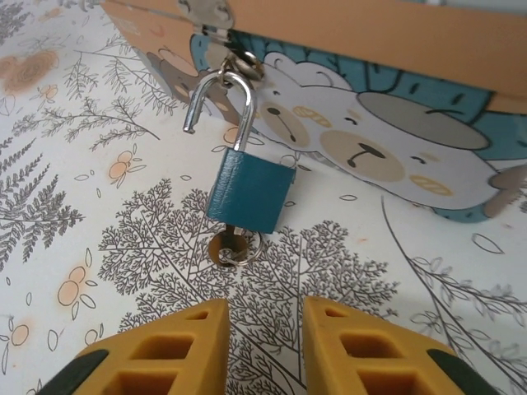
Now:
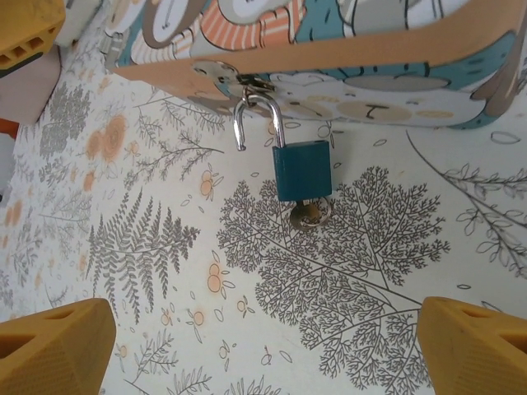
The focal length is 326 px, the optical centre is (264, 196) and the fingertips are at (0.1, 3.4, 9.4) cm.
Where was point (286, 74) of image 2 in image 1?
[291, 58]
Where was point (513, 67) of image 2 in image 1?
out of view
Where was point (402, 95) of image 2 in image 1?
[416, 143]
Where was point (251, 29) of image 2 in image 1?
out of view
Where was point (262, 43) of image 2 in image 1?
out of view
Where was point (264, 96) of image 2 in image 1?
[245, 82]
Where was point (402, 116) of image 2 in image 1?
[391, 175]
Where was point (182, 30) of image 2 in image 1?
out of view
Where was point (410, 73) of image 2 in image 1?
[452, 112]
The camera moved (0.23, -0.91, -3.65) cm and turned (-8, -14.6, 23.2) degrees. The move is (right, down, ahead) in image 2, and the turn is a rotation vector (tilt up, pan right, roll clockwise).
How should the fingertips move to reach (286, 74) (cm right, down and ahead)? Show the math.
In image 1: (291, 58)
Lens distortion: small
With the camera's turn undone = (291, 58) rotated by (8, 14.6, -23.2) degrees = (307, -21)
Disparity in y = -21 - 74 = -95 px
Pixels from centre = -21 - 196 = -217 px
Depth = (focal length · move down - pixels from centre · move ahead) / disparity = (326 · (-0.91) - (-217) · (-3.65)) / (-95) = (-296.66 - 792.05) / (-95) = -1088.71 / (-95) = 11.5 cm
Right of the camera = (x - centre x) · depth / focal length = (286 - 264) · 11.5 / 326 = 0.8 cm
Down from the camera = (y - centre y) · depth / focal length = (74 - 196) · 11.5 / 326 = -4.3 cm
Offset = (right, down, depth) - fingertips = (0.8, -4.3, 11.5) - (0.1, 3.4, 9.4) = (0.7, -7.7, 2.1) cm
Between the fingers? no
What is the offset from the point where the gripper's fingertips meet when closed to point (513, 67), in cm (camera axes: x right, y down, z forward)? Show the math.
In image 1: out of view, so can't triangulate
Estimated depth ≈ 9.4 cm
Right of the camera = (x - centre x) · depth / focal length = (513 - 264) · 9.4 / 326 = 7.2 cm
Down from the camera = (y - centre y) · depth / focal length = (67 - 196) · 9.4 / 326 = -3.7 cm
Offset = (right, down, depth) - fingertips = (7.2, -3.7, 9.4) - (0.1, 3.4, 9.4) = (7.1, -7.1, 0.0) cm
Between the fingers? no
